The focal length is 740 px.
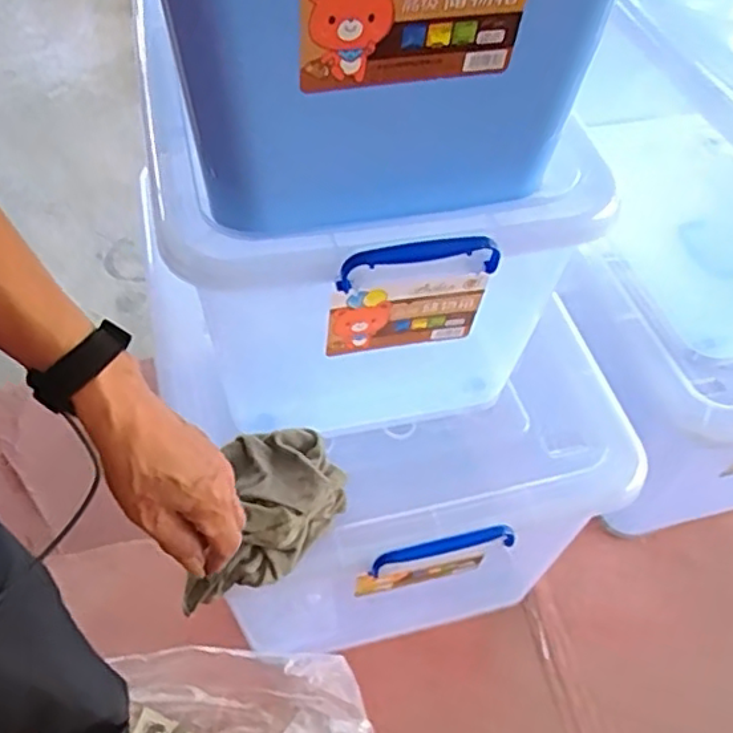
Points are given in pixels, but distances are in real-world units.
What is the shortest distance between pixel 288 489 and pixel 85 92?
182.8 cm

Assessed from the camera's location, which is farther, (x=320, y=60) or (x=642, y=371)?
(x=642, y=371)

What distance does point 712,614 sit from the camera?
1.304 meters

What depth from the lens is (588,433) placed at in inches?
38.14

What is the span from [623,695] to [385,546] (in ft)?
2.047

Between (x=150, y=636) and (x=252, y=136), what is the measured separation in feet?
2.953

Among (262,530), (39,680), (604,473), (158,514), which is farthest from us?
(604,473)

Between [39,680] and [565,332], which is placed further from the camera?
[565,332]

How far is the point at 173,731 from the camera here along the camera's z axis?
1.126 meters

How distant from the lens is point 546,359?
3.352ft

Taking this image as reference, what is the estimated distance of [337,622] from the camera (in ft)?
3.849

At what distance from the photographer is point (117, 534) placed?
1.329 m

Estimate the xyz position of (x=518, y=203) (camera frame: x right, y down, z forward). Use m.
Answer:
(0.146, -0.156, 0.710)

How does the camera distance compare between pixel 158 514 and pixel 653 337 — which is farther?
pixel 653 337

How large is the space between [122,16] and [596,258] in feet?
6.471

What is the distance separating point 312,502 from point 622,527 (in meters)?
0.773

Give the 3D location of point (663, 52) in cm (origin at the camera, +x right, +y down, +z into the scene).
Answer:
(40.4, -42.8, 100.5)

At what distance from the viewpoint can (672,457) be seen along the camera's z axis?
113.4 centimetres

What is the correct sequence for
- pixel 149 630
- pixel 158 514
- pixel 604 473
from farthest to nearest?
pixel 149 630, pixel 604 473, pixel 158 514

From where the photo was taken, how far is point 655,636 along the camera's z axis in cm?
126.8

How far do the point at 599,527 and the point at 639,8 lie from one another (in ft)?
2.905

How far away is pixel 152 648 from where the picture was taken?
1.169 metres

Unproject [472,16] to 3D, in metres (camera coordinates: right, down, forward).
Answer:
(0.075, -0.248, 0.520)
